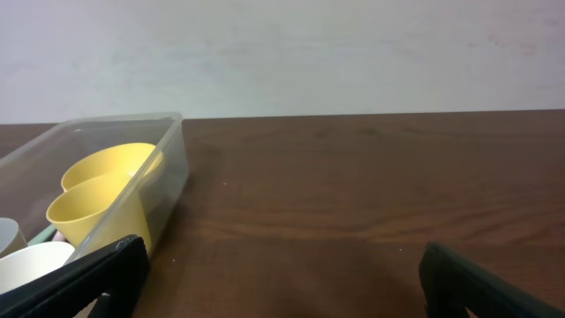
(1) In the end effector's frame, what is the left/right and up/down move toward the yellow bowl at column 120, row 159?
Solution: 8.7 inches left, 3.7 inches down
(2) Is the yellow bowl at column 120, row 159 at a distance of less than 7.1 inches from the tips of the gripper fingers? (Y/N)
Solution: N
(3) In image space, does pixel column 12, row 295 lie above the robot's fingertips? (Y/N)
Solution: N
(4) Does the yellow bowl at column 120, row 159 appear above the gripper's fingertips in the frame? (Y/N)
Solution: Y
